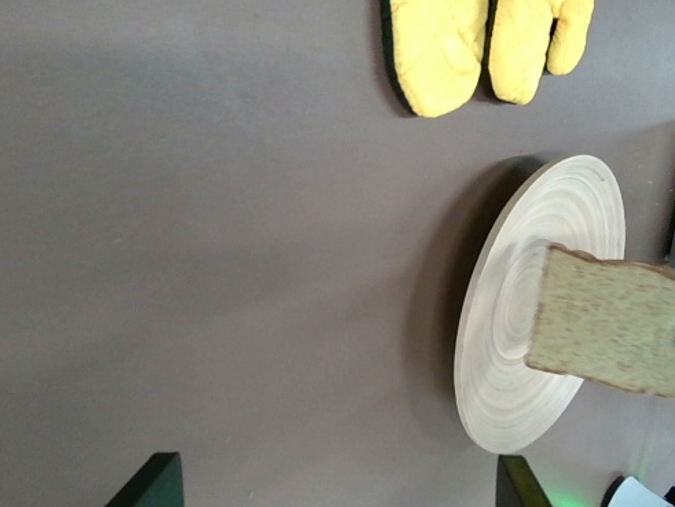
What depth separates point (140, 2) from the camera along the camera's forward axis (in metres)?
0.260

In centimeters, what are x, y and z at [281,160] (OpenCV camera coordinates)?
(-3.3, -5.6, 32.6)

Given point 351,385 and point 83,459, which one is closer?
point 83,459

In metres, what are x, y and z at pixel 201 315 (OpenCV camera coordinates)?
(-0.079, 0.036, 0.313)

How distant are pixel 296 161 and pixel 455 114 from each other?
0.154 meters

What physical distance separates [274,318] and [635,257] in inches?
23.89

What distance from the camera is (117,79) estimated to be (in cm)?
26.1

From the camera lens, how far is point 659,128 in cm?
68.5

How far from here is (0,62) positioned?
231 mm

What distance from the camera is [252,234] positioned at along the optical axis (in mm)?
324

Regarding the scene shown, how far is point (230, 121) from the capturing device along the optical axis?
300 millimetres

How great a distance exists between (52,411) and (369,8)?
294mm

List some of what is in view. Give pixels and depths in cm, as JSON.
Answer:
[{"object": "plate", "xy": [518, 280], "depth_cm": 50.9}, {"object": "toast", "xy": [615, 340], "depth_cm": 44.4}]

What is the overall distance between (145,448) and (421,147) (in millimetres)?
276

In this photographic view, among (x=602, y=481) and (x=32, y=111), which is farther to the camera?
(x=602, y=481)

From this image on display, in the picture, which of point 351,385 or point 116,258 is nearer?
point 116,258

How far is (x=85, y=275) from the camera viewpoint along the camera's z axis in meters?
0.269

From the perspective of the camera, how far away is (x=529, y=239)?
0.497m
